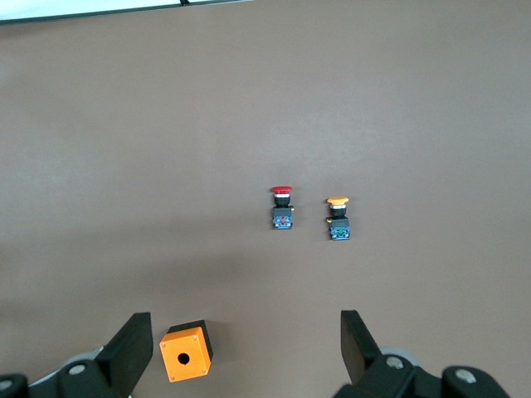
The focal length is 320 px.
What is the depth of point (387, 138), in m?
0.60
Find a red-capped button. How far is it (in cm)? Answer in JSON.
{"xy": [279, 190], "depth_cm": 58.7}
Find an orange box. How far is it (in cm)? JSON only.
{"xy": [185, 346], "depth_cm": 57.3}
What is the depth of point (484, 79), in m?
0.59
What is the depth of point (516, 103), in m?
0.59
